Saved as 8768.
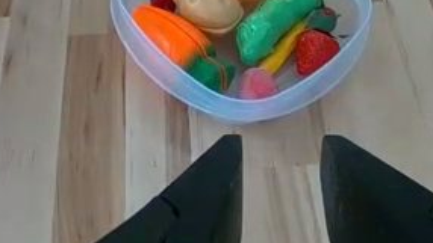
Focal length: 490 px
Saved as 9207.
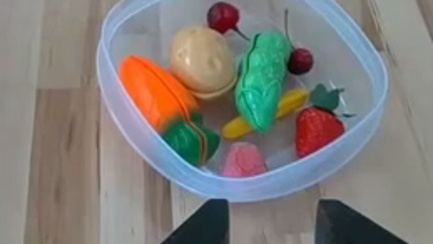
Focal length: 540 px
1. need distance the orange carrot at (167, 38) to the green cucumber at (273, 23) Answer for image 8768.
7.6 centimetres
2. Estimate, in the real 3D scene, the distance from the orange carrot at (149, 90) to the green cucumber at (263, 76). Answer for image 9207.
7.3 centimetres
